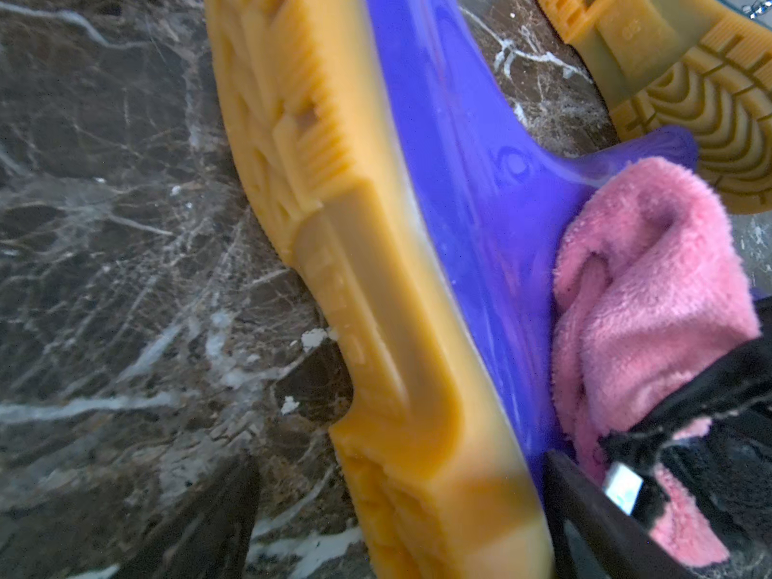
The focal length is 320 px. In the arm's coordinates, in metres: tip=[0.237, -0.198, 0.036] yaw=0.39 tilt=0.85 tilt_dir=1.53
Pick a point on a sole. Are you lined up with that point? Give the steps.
Sole: pixel (692, 67)
Spot straight below the gripper: (396, 472)
Gap right in the image ~ 0.192 m
Gap up in the image ~ 0.204 m
Image right, in the arm's axes = (cos(yaw), sin(yaw)) = (cos(0.39), sin(0.39)) = (0.925, 0.380)
Image up, in the arm's axes = (-sin(yaw), cos(yaw)) = (-0.380, 0.925)
Move = gap right * image right + gap up * image up = 0.192 * (0.925, 0.380) + 0.204 * (-0.380, 0.925) = (0.100, 0.262) m
Target = tip + move = (0.237, -0.198) + (0.100, 0.262) = (0.337, 0.064) m
Length of the move = sqrt(0.100**2 + 0.262**2) = 0.280 m
Lined up (within 0.02 m)? 0.280 >= 0.02, so no
